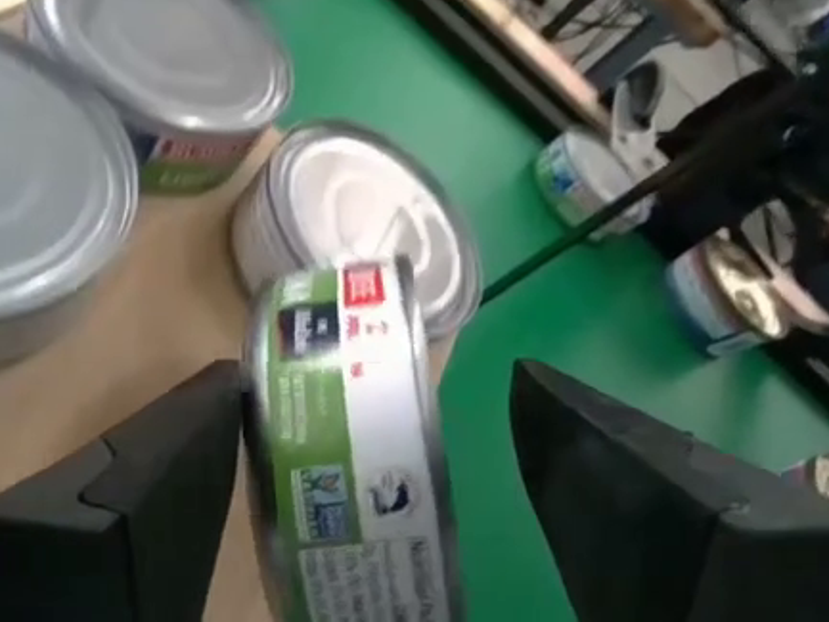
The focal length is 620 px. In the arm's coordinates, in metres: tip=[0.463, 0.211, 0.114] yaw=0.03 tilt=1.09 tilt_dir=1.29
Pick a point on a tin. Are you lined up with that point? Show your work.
Tin: pixel (351, 435)
Going straight down, the gripper lands at: (383, 390)
Offset right in the picture: about -0.012 m
Offset up in the picture: about -0.015 m
Picture right, in the arm's axes = (cos(yaw), sin(yaw)) = (cos(0.03), sin(0.03)) = (1.000, 0.030)
Picture up, in the arm's axes = (-sin(yaw), cos(yaw)) = (-0.030, 1.000)
Move = offset right * picture right + offset up * picture up = -0.012 * (1.000, 0.030) + (-0.015) * (-0.030, 1.000) = (-0.012, -0.015) m
New position = tip + move = (0.463, 0.211) + (-0.012, -0.015) = (0.451, 0.196) m
Length of the move = sqrt((-0.012)^2 + (-0.015)^2) = 0.019 m
Lined up (within 0.02 m)? 0.019 < 0.02, so yes
